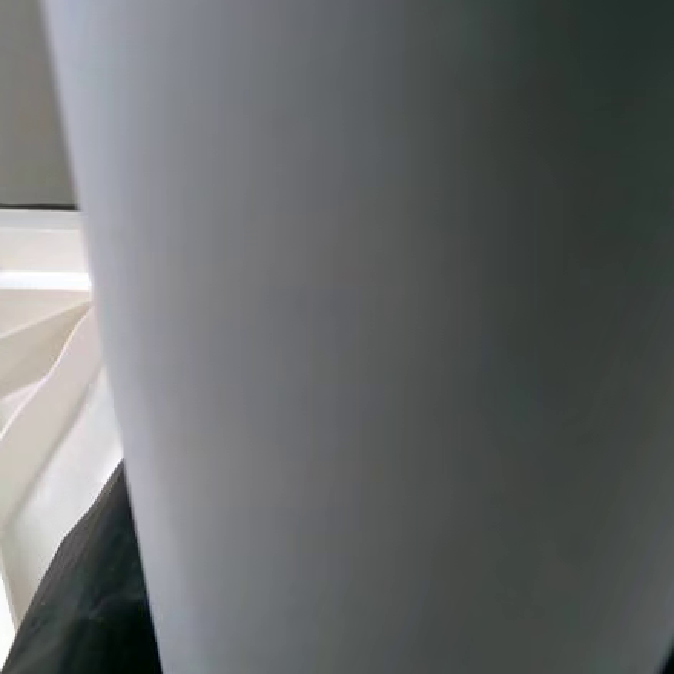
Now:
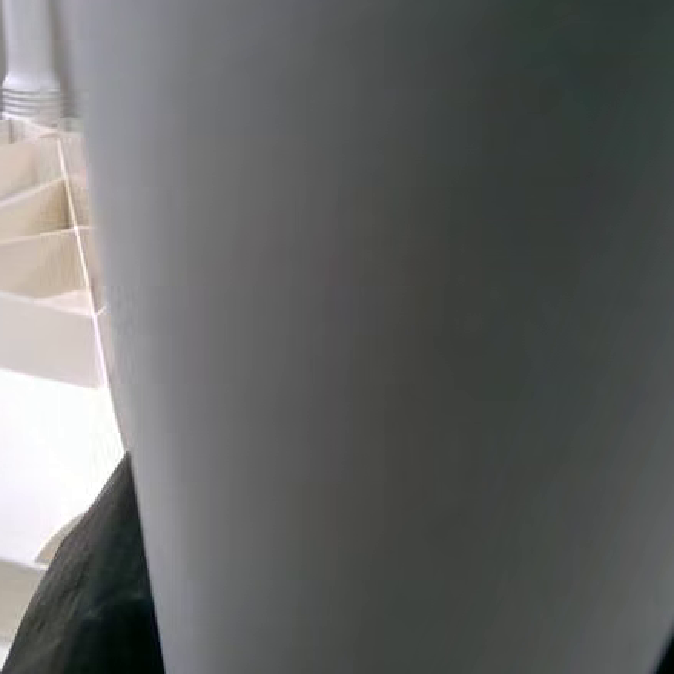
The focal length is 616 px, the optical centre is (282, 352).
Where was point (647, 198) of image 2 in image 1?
out of view
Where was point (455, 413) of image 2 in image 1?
out of view
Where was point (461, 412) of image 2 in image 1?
out of view
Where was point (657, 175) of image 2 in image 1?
out of view
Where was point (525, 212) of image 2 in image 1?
out of view
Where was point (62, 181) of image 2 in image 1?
out of view
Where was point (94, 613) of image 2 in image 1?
on the gripper
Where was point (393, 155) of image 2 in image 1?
out of view
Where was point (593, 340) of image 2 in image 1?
out of view
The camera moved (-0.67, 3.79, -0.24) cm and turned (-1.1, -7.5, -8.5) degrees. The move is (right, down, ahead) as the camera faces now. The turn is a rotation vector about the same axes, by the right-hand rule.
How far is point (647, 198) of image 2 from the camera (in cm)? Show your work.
Same point in image 1: out of view, so can't triangulate
Estimated depth ≈ 3.9 cm
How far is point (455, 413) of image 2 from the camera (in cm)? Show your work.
Same point in image 1: out of view, so can't triangulate
Estimated depth ≈ 4.5 cm
